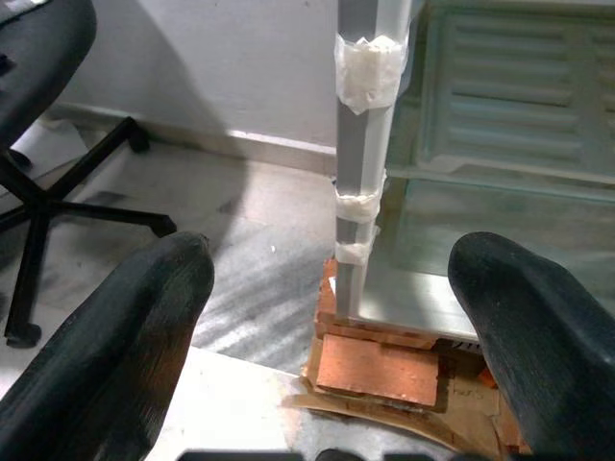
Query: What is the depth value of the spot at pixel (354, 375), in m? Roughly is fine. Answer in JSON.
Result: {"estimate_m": 0.69}
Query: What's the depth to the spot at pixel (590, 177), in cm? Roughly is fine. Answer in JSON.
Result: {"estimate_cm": 35}
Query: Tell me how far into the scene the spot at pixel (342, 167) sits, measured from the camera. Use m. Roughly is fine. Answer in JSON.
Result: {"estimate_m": 0.27}
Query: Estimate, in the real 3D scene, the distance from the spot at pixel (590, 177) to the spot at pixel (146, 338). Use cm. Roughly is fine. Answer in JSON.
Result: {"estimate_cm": 41}
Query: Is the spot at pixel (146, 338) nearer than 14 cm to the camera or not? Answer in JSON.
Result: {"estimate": true}
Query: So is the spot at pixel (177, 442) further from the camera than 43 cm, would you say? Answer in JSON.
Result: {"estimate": true}
